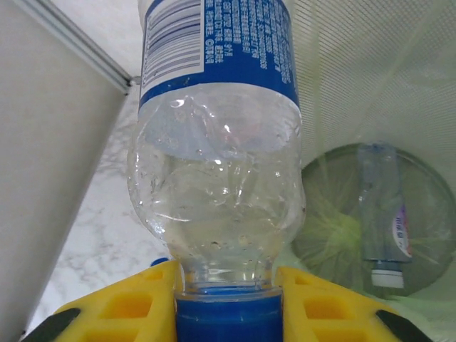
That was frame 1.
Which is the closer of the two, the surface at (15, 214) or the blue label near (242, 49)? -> the blue label near (242, 49)
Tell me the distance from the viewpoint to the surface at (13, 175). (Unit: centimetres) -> 59.5 centimeters
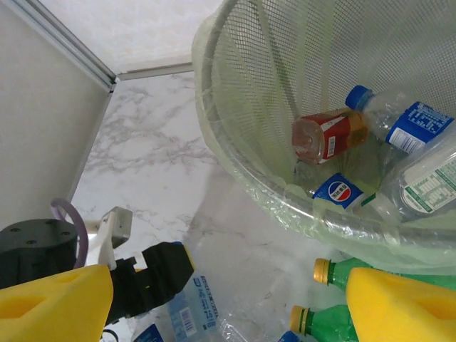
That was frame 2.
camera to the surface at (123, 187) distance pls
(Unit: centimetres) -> 57.5 centimeters
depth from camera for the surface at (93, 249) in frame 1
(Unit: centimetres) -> 58.8 centimeters
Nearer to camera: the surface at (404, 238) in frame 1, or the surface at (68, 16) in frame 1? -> the surface at (404, 238) in frame 1
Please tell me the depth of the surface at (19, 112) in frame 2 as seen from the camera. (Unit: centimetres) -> 58.5 centimeters
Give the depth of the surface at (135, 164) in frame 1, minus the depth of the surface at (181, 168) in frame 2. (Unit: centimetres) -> -44.4 centimeters
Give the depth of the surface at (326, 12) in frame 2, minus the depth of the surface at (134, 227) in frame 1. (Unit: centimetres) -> -28.5 centimeters
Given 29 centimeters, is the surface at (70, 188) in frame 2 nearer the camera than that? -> no
